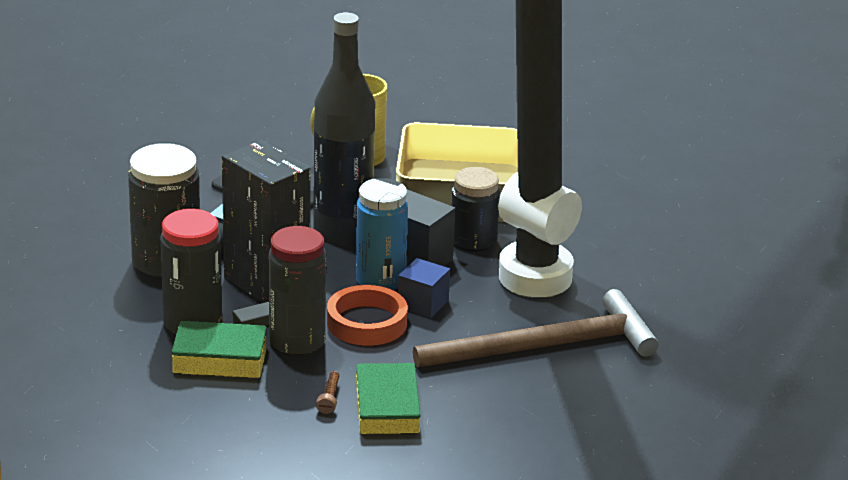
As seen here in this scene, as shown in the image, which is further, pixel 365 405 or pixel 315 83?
pixel 315 83

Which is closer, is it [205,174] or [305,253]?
[305,253]

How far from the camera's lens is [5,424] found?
2.50 m

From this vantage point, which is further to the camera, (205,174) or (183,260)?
(205,174)

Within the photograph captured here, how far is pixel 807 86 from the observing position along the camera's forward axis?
3.27 meters

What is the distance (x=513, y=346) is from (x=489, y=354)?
30 mm

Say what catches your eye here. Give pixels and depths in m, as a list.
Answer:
- hammer (546, 336): 2.648 m
- bolt (328, 398): 2.522 m

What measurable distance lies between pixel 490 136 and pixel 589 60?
1.198ft

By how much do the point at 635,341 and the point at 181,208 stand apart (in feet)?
1.87

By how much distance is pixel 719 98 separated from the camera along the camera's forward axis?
323.2 cm

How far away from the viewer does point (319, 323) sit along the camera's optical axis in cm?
261.9

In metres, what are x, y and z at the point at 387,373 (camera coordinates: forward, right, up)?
(2.560, -0.042, -0.152)

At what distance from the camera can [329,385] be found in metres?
2.55

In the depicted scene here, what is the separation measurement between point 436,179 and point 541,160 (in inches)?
9.97

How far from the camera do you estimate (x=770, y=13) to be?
11.433 ft

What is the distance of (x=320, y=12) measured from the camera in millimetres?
3438

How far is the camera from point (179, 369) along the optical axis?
8.493 feet

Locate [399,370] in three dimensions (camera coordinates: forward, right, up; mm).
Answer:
(2566, -28, -149)
